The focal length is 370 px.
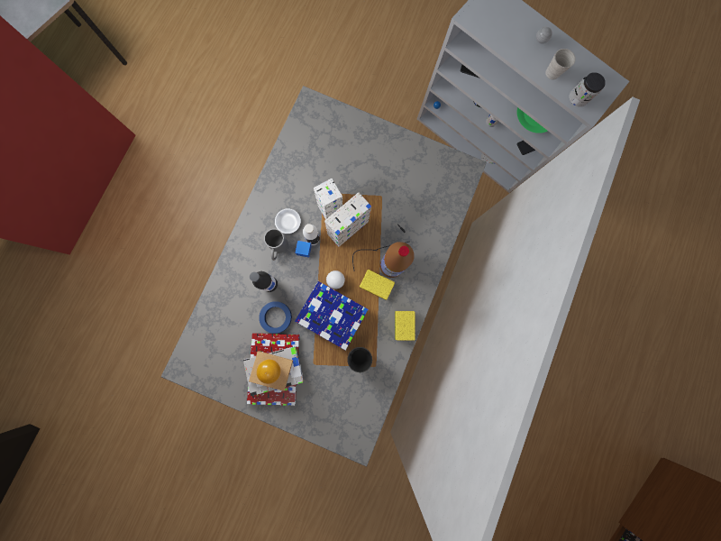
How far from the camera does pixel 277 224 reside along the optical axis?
139.1 centimetres

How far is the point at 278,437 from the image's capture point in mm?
1947

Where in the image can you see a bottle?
[397, 259]

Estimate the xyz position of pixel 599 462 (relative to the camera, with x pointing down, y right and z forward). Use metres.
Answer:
(1.031, 1.289, 1.990)

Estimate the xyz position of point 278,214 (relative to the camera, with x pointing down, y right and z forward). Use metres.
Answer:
(-0.212, -0.310, 1.391)

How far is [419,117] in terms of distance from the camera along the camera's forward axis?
2.186m

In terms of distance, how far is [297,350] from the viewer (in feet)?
4.332

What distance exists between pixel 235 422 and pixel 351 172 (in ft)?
4.687

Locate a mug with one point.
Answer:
(274,241)

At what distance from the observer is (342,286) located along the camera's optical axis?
1350 mm

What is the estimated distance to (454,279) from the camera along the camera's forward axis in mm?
1982

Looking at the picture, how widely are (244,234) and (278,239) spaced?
13.1 centimetres

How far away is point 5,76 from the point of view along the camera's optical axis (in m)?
1.392

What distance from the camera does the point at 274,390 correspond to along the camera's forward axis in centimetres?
129.9

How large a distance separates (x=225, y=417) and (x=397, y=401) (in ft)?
2.991

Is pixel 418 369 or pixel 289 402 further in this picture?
pixel 418 369

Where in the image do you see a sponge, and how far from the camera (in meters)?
(377, 284), 1.361 meters

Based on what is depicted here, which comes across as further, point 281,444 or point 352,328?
point 281,444

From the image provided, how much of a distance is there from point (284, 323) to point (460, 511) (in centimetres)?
78.4
